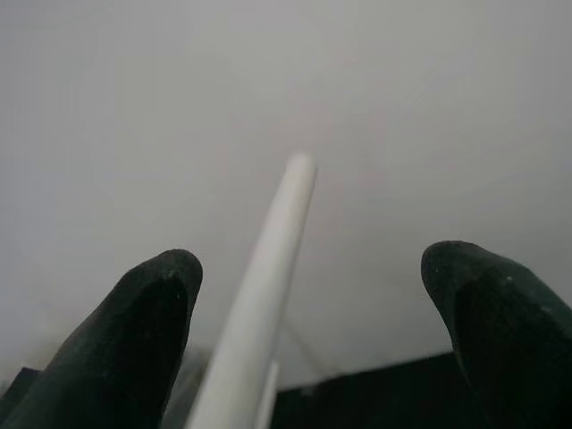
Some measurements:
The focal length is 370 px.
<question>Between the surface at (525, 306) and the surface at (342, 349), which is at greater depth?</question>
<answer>surface at (342, 349)</answer>
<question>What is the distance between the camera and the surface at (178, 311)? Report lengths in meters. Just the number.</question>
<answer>0.080</answer>
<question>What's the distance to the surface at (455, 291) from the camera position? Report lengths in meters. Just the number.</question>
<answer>0.084</answer>
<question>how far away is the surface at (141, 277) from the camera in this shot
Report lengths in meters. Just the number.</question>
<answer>0.079</answer>
